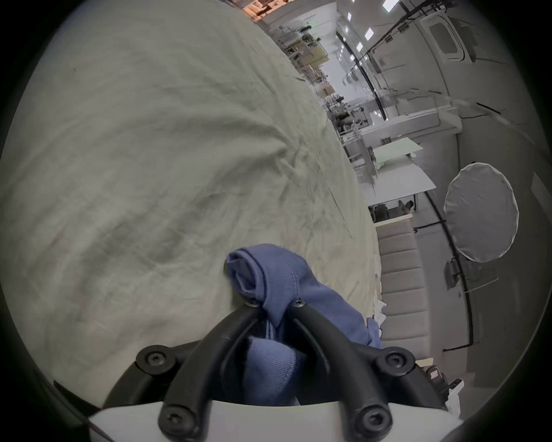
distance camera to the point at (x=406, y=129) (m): 3.89
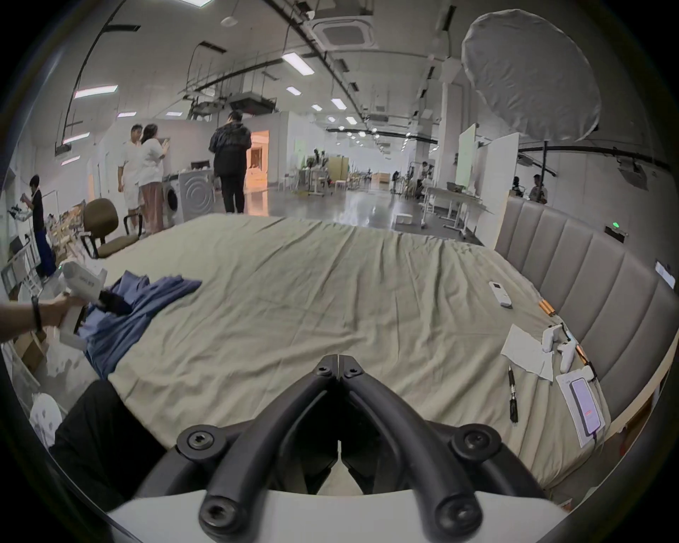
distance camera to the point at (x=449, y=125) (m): 4.13
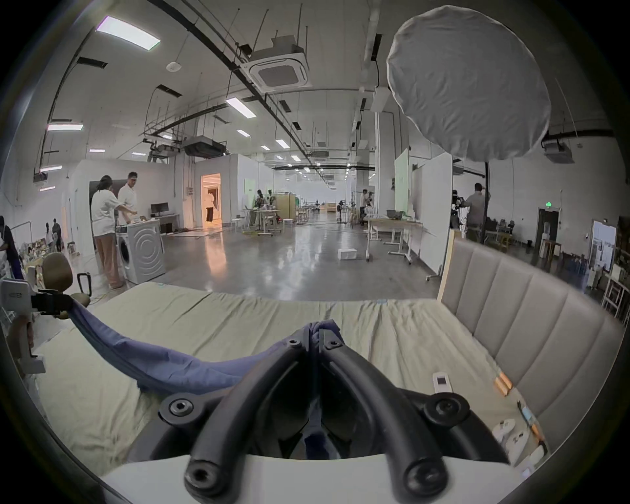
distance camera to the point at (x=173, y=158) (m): 5.45
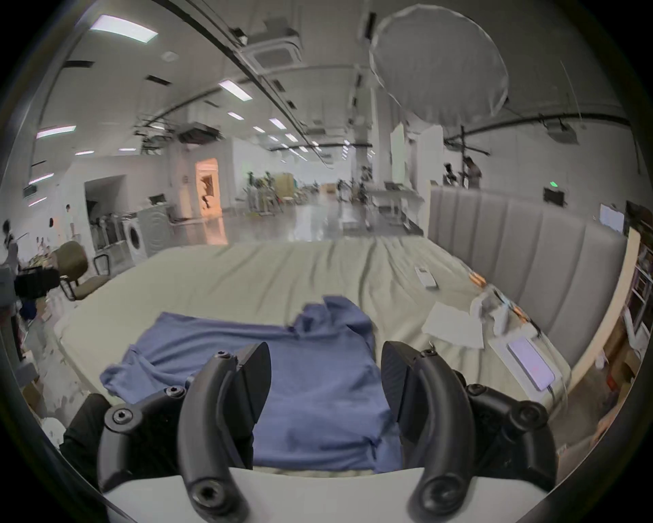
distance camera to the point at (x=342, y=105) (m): 6.18
